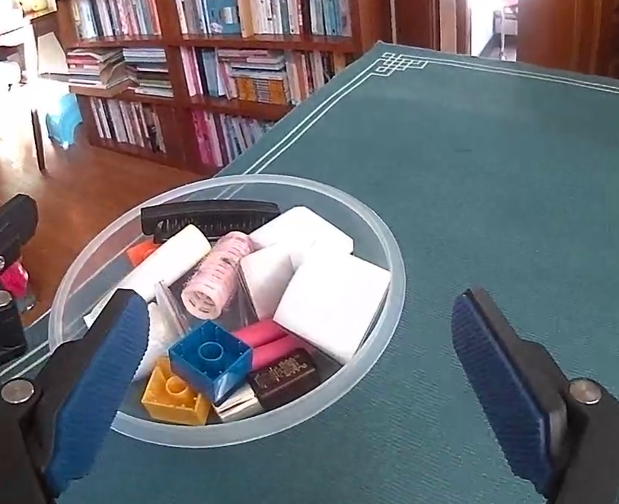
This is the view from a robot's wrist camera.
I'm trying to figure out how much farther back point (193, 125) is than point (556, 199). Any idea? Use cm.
145.3
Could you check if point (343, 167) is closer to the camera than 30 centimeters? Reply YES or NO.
NO
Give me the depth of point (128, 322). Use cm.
10.3
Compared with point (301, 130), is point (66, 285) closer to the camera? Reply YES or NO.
YES
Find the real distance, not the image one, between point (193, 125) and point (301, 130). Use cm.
143.6
